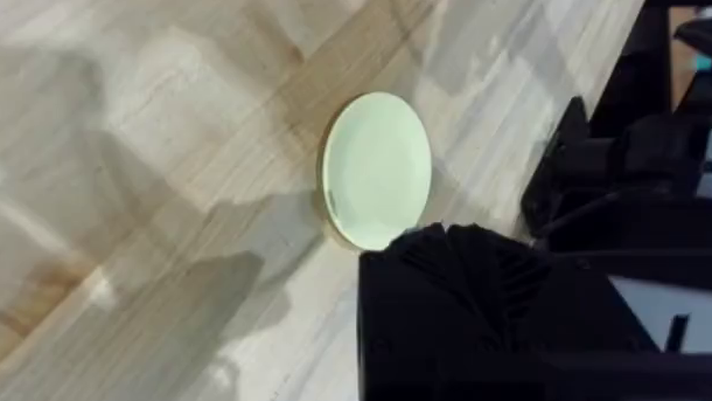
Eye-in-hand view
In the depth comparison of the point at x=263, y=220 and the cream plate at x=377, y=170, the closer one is the point at x=263, y=220.
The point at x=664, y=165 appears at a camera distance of 17 inches.
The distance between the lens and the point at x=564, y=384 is 4 inches.
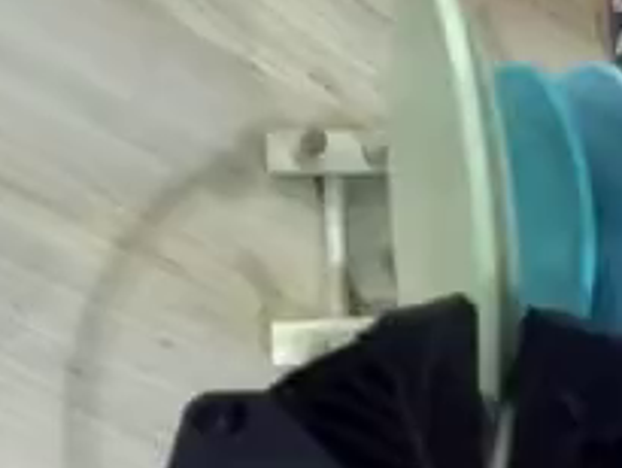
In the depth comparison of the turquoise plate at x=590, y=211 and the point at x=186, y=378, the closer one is the turquoise plate at x=590, y=211.
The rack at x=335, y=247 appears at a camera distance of 16 inches.
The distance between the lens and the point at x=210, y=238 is 16 inches.
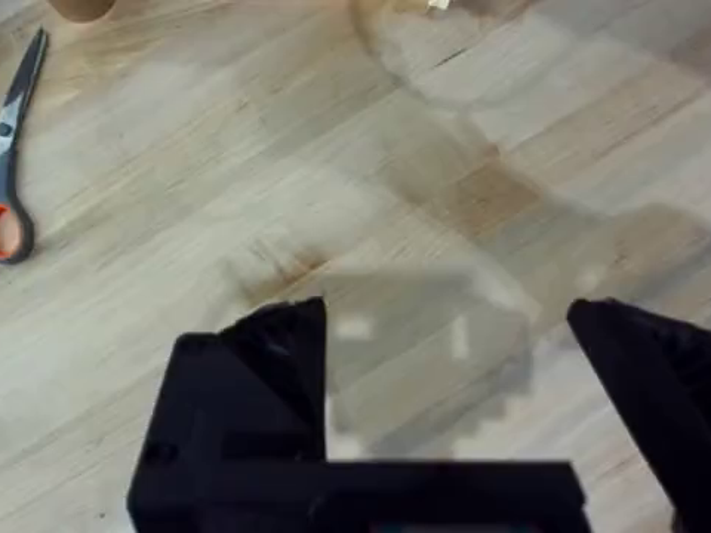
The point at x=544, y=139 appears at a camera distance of 17 inches.
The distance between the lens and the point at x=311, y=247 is 17 inches.
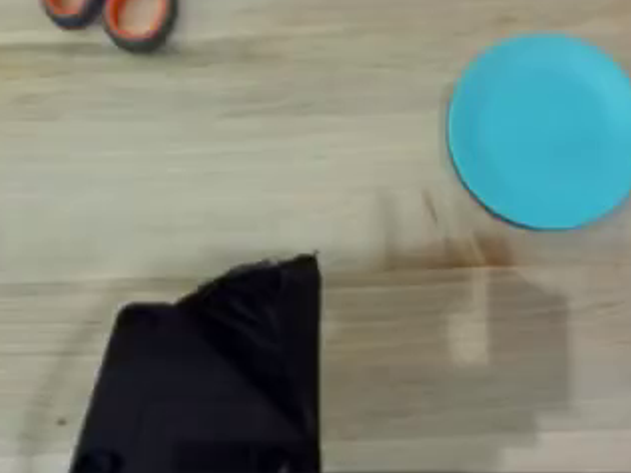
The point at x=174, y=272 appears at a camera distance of 16 inches.
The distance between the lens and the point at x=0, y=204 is 16 inches.
